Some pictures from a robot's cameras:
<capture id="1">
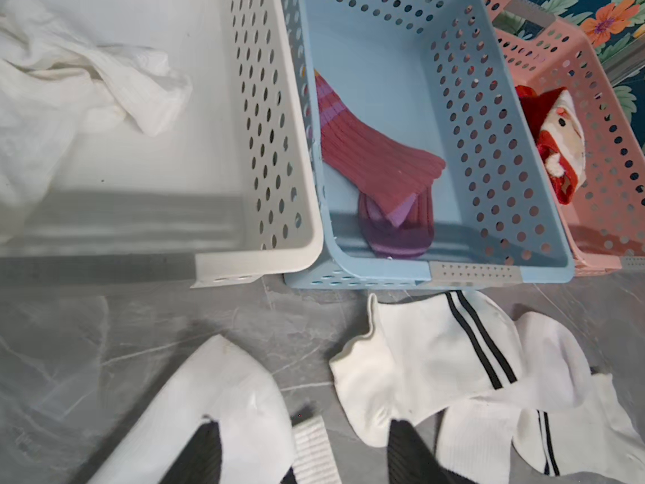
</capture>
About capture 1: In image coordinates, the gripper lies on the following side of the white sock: left.
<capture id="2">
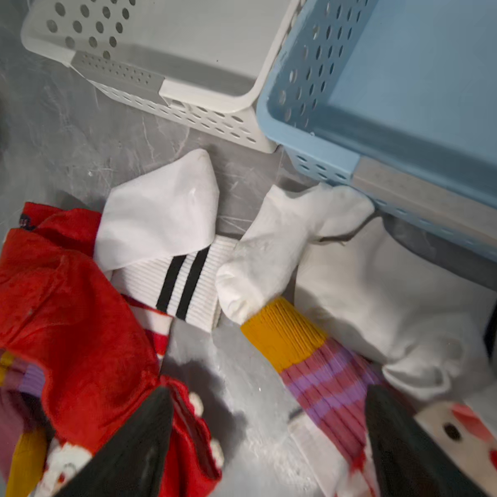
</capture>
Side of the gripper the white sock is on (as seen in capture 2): right
